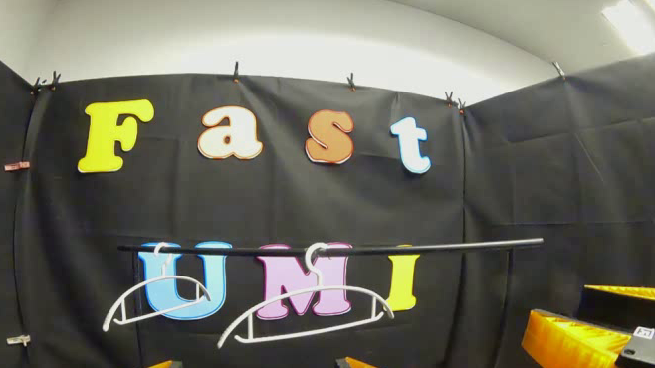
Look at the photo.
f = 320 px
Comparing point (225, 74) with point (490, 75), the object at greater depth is point (490, 75).
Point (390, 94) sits 1416 mm from the camera.
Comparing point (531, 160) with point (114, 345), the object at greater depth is point (531, 160).
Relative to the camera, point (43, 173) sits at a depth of 826 mm.
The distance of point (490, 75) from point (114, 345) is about 3094 mm.
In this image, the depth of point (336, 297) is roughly 1080 mm.
